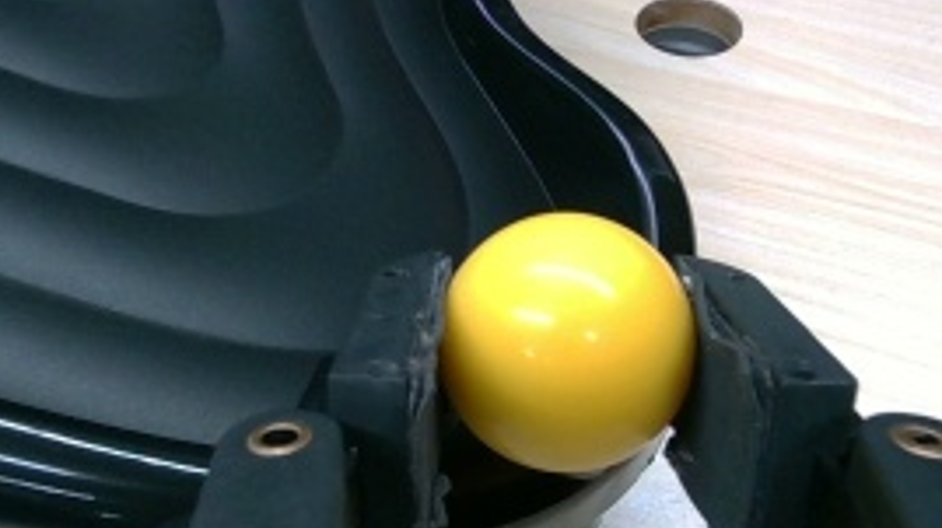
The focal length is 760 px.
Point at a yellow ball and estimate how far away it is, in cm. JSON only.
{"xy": [569, 340], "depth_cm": 8.7}
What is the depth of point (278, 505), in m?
0.062
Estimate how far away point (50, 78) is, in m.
0.148
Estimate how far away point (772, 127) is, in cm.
31.3
